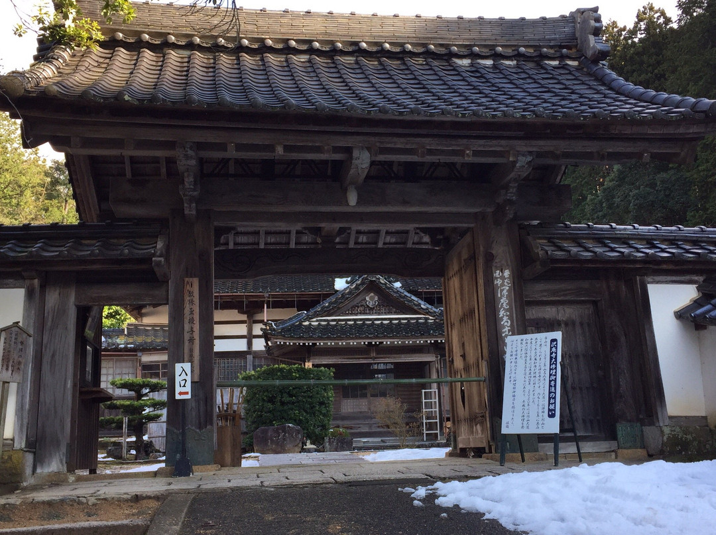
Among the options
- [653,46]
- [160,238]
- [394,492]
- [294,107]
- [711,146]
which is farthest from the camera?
[653,46]

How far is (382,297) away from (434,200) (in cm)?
1347

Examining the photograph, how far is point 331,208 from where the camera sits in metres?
7.63

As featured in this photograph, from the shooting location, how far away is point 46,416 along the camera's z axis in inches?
271

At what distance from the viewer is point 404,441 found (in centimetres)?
1833

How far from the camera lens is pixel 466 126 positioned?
6.70 meters

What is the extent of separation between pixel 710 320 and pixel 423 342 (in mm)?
13269

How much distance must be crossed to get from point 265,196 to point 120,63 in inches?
94.2

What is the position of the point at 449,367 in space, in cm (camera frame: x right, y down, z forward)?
(142, 154, 973)

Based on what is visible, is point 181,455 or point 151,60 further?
point 151,60

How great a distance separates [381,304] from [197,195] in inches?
573

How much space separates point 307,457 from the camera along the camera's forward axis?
1230 cm

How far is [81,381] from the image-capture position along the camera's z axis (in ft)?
26.9

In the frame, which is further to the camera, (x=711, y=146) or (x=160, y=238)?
(x=711, y=146)

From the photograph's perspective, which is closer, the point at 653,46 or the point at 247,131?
the point at 247,131

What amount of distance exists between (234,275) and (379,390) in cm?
1316

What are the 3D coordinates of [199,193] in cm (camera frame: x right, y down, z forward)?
(-181, -84, 716)

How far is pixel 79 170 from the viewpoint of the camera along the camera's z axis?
24.3ft

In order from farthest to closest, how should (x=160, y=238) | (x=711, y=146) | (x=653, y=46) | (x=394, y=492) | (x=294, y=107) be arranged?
(x=653, y=46) > (x=711, y=146) > (x=160, y=238) > (x=294, y=107) > (x=394, y=492)

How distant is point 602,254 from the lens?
24.7ft

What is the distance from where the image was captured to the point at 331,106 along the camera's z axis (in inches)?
250

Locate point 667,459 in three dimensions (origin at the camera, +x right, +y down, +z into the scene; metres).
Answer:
(3.55, 2.20, 7.22)

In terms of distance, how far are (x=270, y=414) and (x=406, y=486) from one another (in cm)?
1228
